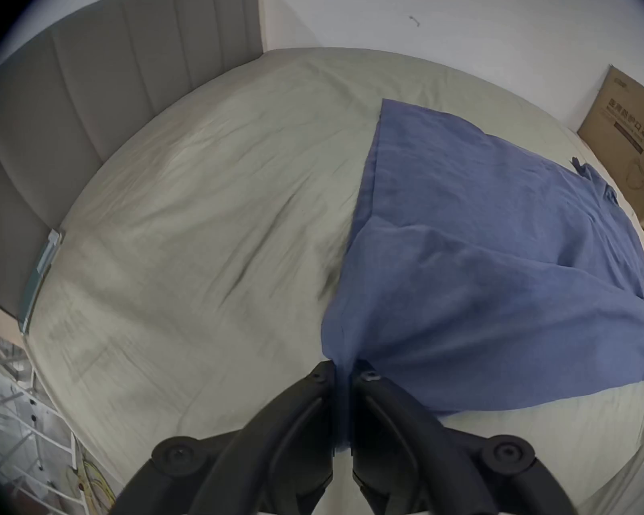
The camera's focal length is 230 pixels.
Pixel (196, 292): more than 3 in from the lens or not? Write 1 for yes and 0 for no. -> 1
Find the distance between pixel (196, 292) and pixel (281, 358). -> Looks like 7.5 cm.
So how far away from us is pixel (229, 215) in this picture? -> Looks like 17.5 cm.
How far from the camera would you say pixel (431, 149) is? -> The camera is 21.8 cm from pixel (431, 149).
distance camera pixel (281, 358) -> The depth is 11.8 cm.
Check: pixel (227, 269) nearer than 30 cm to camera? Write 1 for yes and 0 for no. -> 1
